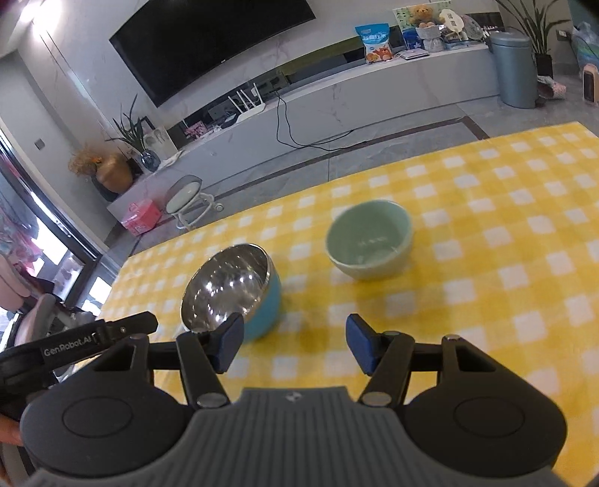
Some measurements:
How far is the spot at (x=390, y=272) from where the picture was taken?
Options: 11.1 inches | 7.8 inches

11.1 inches

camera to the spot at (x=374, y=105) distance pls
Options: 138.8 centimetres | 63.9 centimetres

138.8 centimetres

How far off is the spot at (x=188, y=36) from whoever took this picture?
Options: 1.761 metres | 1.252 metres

1.252 metres

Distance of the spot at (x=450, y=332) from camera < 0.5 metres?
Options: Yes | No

Yes

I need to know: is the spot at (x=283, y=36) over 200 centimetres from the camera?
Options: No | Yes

No

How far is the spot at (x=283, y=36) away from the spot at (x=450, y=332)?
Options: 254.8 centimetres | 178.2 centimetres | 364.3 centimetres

178.2 centimetres

